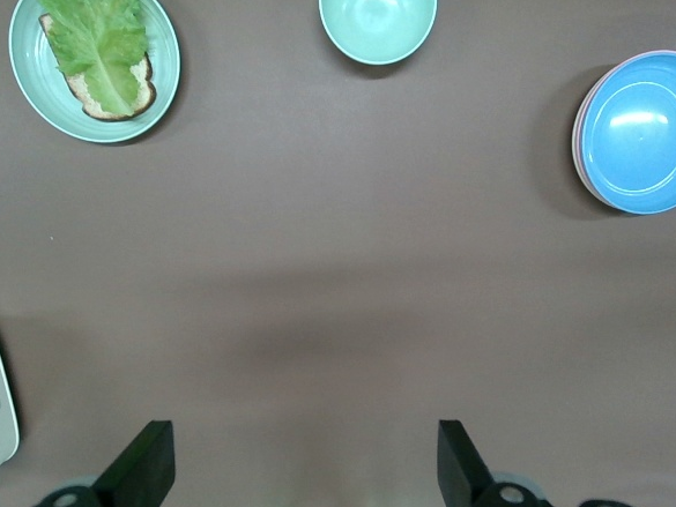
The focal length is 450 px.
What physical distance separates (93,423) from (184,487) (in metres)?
0.168

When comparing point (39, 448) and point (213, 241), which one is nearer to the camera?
point (213, 241)

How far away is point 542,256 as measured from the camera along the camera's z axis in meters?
0.627

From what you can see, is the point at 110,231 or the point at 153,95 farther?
the point at 110,231

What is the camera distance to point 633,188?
1.989 ft

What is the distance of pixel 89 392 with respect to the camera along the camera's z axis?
639 millimetres

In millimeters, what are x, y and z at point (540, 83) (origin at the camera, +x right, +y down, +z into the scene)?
(263, -221, 584)

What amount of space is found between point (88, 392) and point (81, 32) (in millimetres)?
478

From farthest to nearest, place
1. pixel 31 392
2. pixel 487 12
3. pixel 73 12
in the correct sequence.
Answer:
pixel 31 392 → pixel 487 12 → pixel 73 12

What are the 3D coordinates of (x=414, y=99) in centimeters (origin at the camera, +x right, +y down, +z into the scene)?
(9.8, -19.9, 58.2)

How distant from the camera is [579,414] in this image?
0.675 metres

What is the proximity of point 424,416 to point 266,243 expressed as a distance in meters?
0.348

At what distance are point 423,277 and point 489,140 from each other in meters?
0.203

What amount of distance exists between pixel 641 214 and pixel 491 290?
219 mm

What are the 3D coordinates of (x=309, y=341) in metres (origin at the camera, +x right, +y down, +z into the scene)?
(-0.041, 0.125, 0.636)

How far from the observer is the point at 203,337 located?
0.630 metres

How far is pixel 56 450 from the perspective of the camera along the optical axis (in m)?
0.654

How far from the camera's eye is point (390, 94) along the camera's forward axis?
22.81 inches

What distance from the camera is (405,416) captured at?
664mm

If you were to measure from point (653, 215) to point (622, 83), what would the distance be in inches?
7.37

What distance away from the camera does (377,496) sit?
0.687 metres

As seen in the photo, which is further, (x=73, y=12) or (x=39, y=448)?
(x=39, y=448)

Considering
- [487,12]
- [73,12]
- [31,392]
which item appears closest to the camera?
[73,12]
